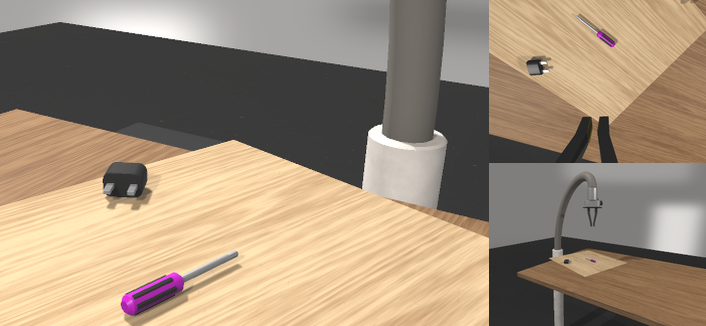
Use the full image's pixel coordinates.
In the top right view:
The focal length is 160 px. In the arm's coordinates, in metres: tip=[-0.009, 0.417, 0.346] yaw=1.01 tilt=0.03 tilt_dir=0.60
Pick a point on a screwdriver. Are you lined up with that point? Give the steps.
Screwdriver: pixel (599, 34)
Where the gripper would land: (605, 56)
Error right in the image ≈ -0.009 m
Error up in the image ≈ 0.056 m
Image right, in the arm's axes = (cos(yaw), sin(yaw)) = (cos(1.01), sin(1.01)) = (0.532, 0.847)
Image up, in the arm's axes = (-sin(yaw), cos(yaw)) = (-0.847, 0.532)
Move = error right × image right + error up × image up = -0.009 × (0.532, 0.847) + 0.056 × (-0.847, 0.532) = (-0.052, 0.022) m
Goal = tip + move = (-0.009, 0.417) + (-0.052, 0.022) = (-0.061, 0.439) m
Length of the move = √((-0.052)² + 0.022²) = 0.056 m
Lined up (within 0.02 m)? 0.056 ≥ 0.02, so no
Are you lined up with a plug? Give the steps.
Plug: pixel (536, 67)
Where the gripper would land: (605, 56)
Error right in the image ≈ -0.170 m
Error up in the image ≈ -0.016 m
Image right, in the arm's axes = (cos(yaw), sin(yaw)) = (cos(1.01), sin(1.01)) = (0.532, 0.847)
Image up, in the arm's axes = (-sin(yaw), cos(yaw)) = (-0.847, 0.532)
Move = error right × image right + error up × image up = -0.170 × (0.532, 0.847) + (-0.016) × (-0.847, 0.532) = (-0.077, -0.153) m
Goal = tip + move = (-0.009, 0.417) + (-0.077, -0.153) = (-0.086, 0.264) m
Length of the move = √((-0.077)² + (-0.153)²) = 0.171 m
Lined up (within 0.02 m)? 0.171 ≥ 0.02, so no
